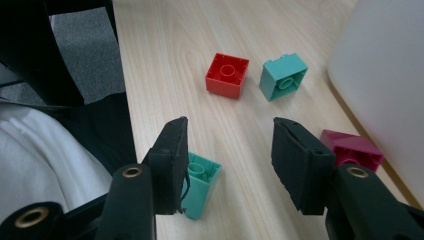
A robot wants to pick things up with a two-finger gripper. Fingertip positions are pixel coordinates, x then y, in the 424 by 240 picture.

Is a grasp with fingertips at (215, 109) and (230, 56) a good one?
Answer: Yes

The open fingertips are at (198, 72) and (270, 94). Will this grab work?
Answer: No

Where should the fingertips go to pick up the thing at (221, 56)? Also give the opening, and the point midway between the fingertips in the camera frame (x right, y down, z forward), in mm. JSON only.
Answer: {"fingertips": [[219, 113], [238, 55]], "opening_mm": 70, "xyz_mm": [17, -35, 205]}

